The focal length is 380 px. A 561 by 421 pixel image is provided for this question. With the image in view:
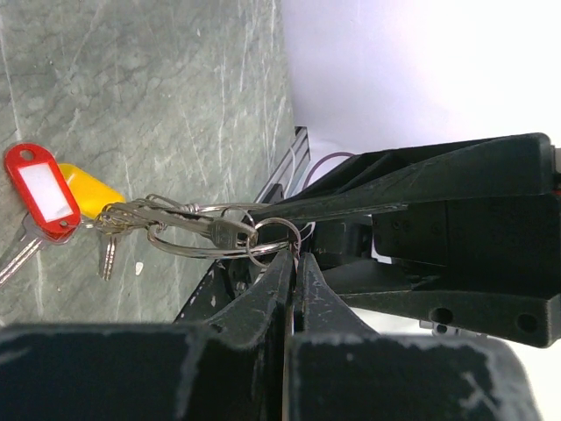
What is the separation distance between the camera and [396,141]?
2.212ft

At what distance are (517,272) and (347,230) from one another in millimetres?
289

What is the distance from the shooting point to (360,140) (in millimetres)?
695

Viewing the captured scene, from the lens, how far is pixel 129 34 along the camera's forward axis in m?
0.273

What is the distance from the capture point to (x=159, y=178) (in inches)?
12.36

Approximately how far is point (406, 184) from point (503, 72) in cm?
54.2

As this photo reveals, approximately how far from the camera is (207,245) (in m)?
0.389

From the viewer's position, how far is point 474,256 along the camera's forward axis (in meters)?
0.165

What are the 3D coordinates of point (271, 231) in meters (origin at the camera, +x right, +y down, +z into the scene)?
(-0.004, 0.009, 0.167)

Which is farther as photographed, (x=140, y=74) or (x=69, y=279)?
(x=140, y=74)

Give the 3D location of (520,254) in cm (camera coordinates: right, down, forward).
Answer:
(10.0, 1.8, 14.8)

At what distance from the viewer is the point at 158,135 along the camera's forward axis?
1.015 ft

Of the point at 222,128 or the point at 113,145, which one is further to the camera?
the point at 222,128

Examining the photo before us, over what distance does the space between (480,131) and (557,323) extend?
562mm

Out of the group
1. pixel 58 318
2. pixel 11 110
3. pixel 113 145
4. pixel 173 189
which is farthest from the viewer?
pixel 173 189

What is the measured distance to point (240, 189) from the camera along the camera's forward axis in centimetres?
46.3

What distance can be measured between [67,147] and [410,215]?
0.655 feet

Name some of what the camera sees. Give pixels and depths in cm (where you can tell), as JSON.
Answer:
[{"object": "yellow tag", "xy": [92, 191], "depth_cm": 23.2}, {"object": "green marbled table", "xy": [118, 79], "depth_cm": 26.6}, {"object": "keys", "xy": [107, 256], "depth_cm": 25.5}, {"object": "red-tagged key", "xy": [41, 189], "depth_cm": 20.6}, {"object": "keyring", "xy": [232, 233]}]
